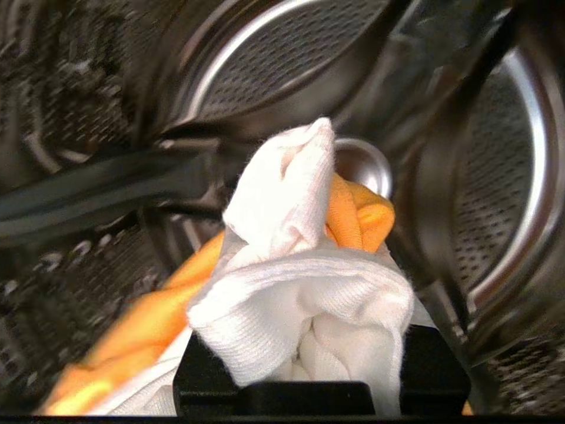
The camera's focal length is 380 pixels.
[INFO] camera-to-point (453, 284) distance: 53 centimeters.
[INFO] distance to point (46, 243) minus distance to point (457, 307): -15 centimeters.
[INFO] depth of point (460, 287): 52 centimeters.
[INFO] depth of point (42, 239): 36 centimeters.
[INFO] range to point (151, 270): 51 centimeters.
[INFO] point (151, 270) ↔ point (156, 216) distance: 8 centimeters.
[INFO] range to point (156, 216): 53 centimeters.
